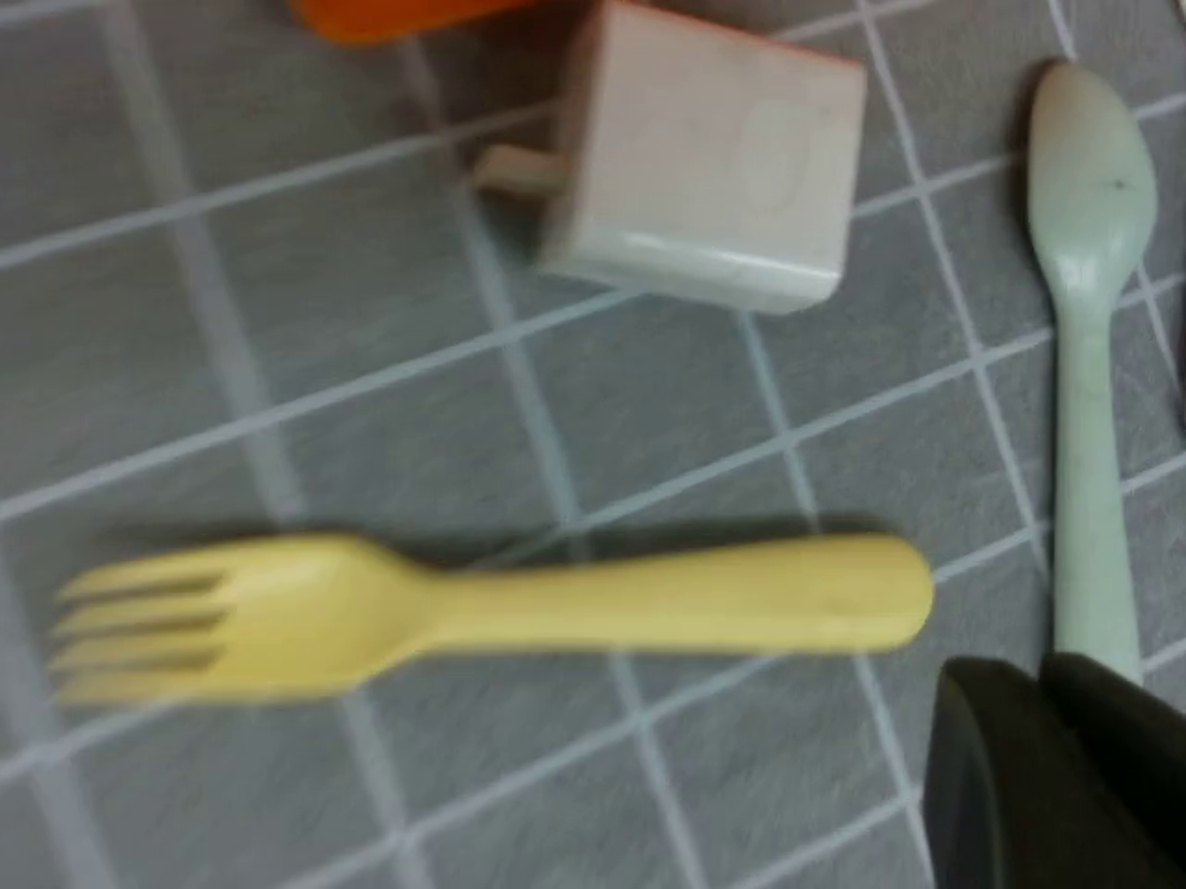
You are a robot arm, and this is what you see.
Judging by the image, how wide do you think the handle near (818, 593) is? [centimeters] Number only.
1.9
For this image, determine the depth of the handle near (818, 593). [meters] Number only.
0.239
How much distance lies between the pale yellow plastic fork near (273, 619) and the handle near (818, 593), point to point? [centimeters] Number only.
11.2
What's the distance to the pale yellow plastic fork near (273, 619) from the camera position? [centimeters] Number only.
20.9
